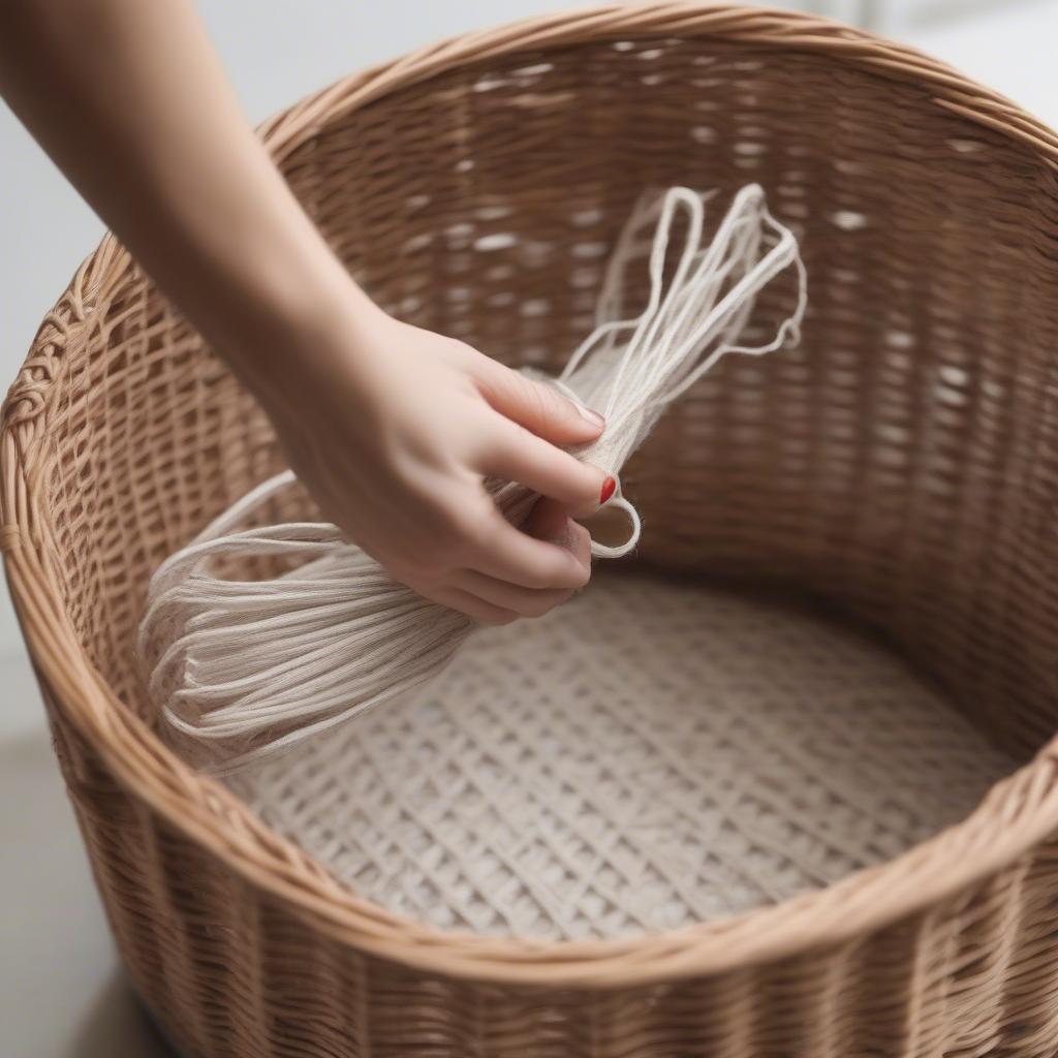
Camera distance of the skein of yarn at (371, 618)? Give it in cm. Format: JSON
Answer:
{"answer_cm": 83.7}
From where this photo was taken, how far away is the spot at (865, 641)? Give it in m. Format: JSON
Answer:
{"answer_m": 1.080}
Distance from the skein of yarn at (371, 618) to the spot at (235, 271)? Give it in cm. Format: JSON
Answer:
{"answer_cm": 21.6}
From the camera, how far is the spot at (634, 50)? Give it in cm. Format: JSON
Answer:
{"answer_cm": 98.3}
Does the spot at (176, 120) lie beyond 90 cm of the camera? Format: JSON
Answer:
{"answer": false}
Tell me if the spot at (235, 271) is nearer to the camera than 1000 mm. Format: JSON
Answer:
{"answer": true}
